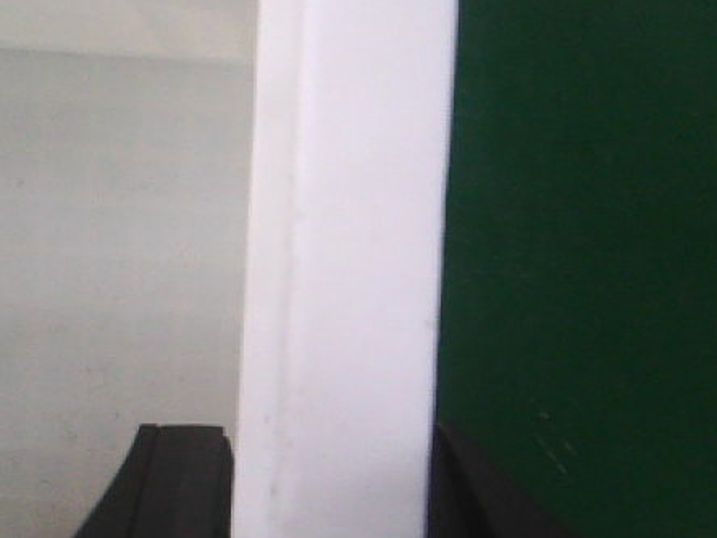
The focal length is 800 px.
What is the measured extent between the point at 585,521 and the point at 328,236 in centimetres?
33.2

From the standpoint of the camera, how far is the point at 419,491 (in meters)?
0.084

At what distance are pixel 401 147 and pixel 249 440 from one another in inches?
1.43

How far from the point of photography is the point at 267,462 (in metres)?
0.083

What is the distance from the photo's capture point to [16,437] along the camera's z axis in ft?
0.968

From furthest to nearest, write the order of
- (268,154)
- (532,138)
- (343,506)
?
(532,138)
(268,154)
(343,506)

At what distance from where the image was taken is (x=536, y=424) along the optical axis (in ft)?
1.245

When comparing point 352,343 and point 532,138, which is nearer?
point 352,343

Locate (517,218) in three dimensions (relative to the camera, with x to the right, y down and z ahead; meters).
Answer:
(0.078, -0.025, 0.400)

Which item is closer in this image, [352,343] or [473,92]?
[352,343]

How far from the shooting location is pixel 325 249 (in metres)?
0.083

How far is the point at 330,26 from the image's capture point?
0.274ft

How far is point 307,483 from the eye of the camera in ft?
0.265

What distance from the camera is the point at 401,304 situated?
0.085 m

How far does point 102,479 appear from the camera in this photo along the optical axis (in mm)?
295

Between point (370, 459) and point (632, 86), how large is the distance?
38.8 cm

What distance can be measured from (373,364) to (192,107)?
0.242 m

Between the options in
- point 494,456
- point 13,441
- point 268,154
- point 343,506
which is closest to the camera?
point 343,506

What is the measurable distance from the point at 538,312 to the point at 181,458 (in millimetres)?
304

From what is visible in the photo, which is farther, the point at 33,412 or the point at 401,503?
the point at 33,412

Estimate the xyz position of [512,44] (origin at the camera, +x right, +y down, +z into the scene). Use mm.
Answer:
(80, -118, 427)

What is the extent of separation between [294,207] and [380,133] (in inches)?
0.47

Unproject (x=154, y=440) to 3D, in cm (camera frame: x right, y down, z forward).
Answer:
(-2.8, 2.4, 10.9)
